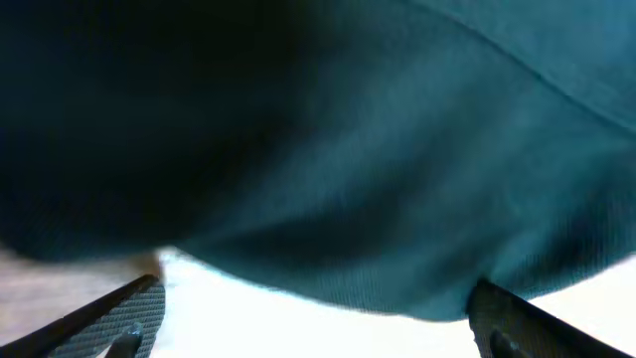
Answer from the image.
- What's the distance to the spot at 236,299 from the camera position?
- In this image, the depth of the spot at 236,299 is roughly 109 mm.
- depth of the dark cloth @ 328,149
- Measured from the camera, the dark cloth @ 328,149 is 78 mm away.
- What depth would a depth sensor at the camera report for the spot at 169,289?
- In camera coordinates, the spot at 169,289 has a depth of 100 mm.
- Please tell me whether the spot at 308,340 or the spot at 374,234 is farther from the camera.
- In this photo, of the spot at 308,340 and the spot at 374,234, the more distant one is the spot at 308,340.
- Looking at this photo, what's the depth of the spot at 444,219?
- The spot at 444,219 lies at roughly 91 mm from the camera.
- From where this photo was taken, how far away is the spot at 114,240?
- From where the picture was taken, the spot at 114,240 is about 81 mm away.
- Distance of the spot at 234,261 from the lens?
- The scene depth at the spot at 234,261 is 85 mm.
